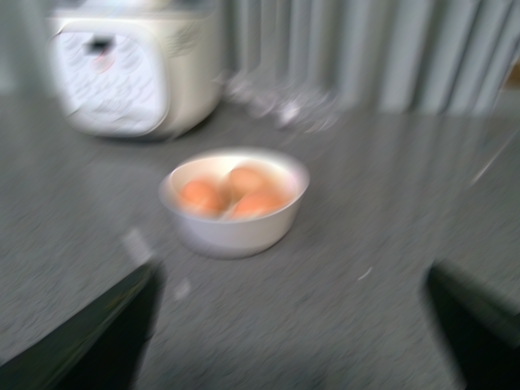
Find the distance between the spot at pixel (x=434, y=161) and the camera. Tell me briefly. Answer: Depth: 44.6cm.
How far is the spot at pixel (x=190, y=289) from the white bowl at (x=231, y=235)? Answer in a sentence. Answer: The distance is about 4.8cm.
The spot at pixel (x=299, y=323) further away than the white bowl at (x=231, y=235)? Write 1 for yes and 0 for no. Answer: 0
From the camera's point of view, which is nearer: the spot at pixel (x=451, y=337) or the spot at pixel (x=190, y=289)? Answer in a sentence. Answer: It looks like the spot at pixel (x=451, y=337) is nearer.
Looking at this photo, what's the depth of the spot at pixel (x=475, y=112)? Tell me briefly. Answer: Close to 66.8cm.
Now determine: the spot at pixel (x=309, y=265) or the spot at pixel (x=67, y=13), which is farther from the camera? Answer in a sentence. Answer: It's the spot at pixel (x=67, y=13).
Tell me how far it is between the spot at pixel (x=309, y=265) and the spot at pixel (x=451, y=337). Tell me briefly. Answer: Around 17.4cm, point to point.
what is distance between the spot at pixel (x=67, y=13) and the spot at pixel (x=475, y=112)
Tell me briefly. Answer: 74.1cm or so.
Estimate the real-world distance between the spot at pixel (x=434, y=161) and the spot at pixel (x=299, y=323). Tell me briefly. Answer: Roughly 34.6cm.
